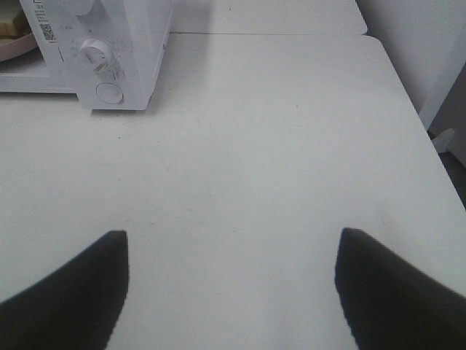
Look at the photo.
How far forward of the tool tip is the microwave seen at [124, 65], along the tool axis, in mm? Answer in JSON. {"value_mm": 384}
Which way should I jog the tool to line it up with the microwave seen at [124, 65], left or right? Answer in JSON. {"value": "left"}
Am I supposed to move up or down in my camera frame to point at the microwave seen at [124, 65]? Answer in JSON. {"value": "up"}
